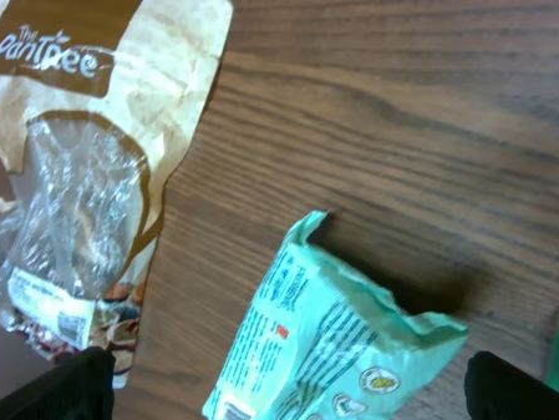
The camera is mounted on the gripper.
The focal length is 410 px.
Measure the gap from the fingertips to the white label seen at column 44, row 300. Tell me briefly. My estimate: 18.1 cm.
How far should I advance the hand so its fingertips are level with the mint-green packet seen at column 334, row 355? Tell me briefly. Something like 3.2 cm.
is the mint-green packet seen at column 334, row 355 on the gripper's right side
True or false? true
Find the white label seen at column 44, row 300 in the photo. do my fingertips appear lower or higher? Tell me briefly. The fingertips are lower in the photo.
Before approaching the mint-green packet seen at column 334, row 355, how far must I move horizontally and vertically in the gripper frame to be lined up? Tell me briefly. Move the gripper 1.2 cm right and 2.5 cm down.
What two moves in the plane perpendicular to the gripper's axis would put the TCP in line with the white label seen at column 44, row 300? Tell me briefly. Shift 13.7 cm left and 5.6 cm down.
